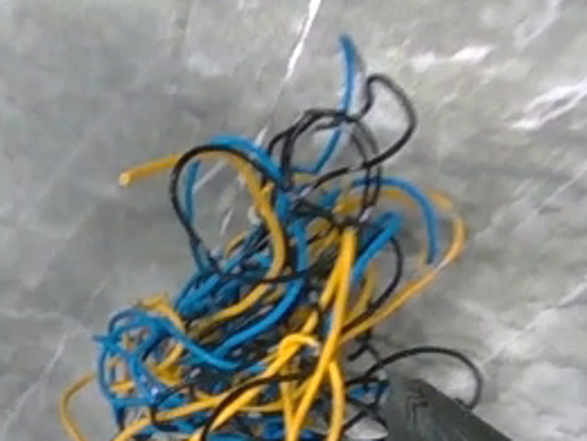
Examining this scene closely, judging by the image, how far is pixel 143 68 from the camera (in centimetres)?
27.1

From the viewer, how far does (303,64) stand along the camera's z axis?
0.832 ft

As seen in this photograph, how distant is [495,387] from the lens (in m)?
0.24

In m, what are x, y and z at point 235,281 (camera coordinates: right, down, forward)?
(-0.015, 0.015, 0.240)

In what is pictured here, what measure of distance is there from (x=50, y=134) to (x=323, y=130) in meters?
0.08

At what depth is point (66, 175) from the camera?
28.1 centimetres

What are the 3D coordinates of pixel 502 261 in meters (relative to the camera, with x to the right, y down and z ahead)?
(0.048, 0.010, 0.238)

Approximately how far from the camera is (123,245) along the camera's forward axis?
0.28 metres

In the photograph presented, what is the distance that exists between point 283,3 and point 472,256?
0.08 meters

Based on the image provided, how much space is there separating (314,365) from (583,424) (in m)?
0.06

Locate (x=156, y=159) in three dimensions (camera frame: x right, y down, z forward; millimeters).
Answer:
(-38, -17, 270)

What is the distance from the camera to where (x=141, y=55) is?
0.27m

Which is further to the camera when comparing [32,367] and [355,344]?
[32,367]

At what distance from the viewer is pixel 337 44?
25.1 centimetres

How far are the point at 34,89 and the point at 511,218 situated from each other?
0.461 ft

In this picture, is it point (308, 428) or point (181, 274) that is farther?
point (181, 274)

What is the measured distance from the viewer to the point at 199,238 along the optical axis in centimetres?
26.6

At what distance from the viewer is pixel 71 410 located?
11.15 inches

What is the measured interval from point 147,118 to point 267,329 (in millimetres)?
75

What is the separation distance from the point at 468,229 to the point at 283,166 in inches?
1.93

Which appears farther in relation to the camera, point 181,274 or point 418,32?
point 181,274
